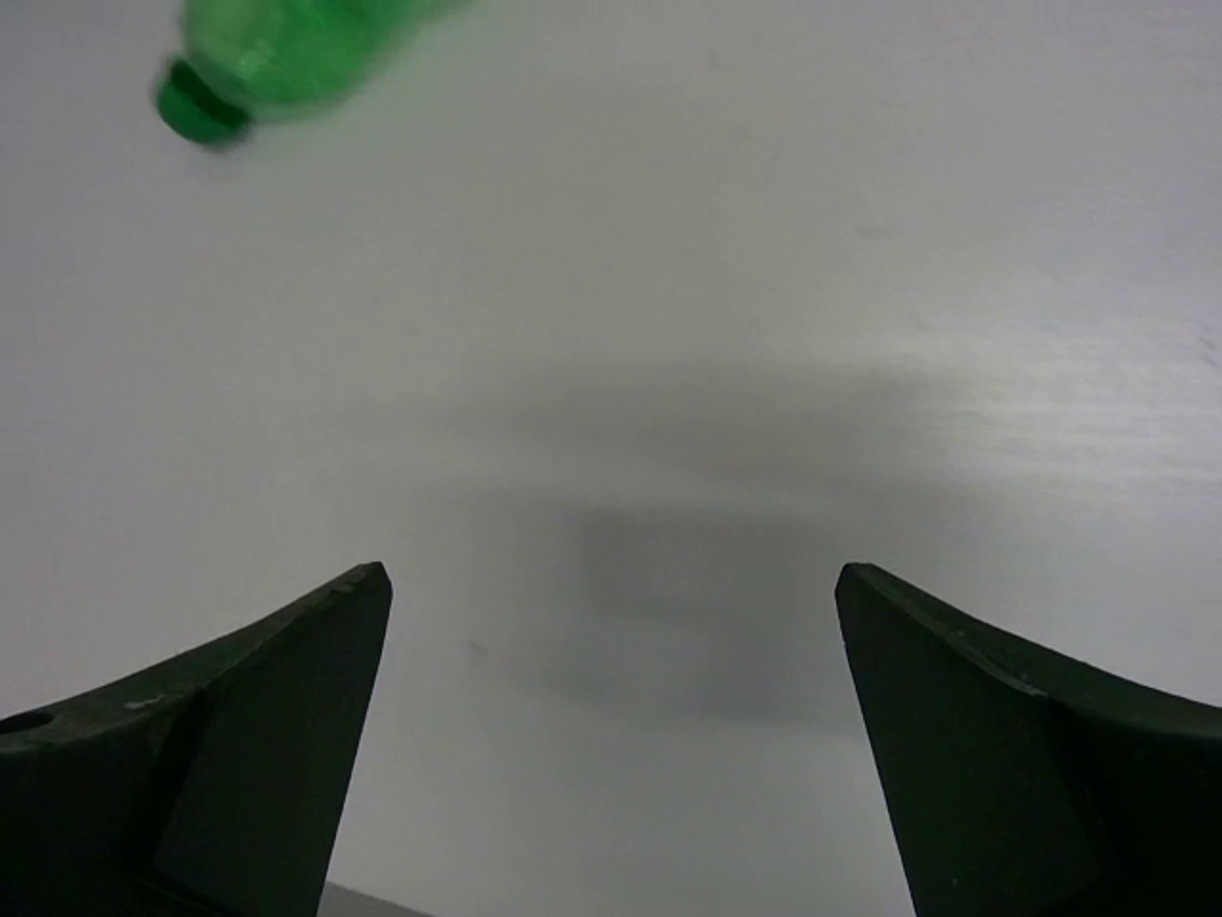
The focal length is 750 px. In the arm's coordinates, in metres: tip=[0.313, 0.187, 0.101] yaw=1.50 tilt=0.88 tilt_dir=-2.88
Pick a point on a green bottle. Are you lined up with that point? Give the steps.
Green bottle: pixel (260, 58)
Spot straight below the gripper: (737, 523)
Error right in the picture ≈ -0.168 m
Error up in the picture ≈ 0.172 m
Picture right, in the arm's axes = (cos(yaw), sin(yaw)) = (cos(1.50), sin(1.50)) = (0.071, 0.997)
Picture up, in the arm's axes = (-sin(yaw), cos(yaw)) = (-0.997, 0.071)
Move = error right * picture right + error up * picture up = -0.168 * (0.071, 0.997) + 0.172 * (-0.997, 0.071) = (-0.183, -0.155) m
Target = tip + move = (0.313, 0.187) + (-0.183, -0.155) = (0.130, 0.032) m
Distance to move = sqrt((-0.183)^2 + (-0.155)^2) = 0.240 m
Lined up (within 0.02 m)? 0.240 >= 0.02, so no
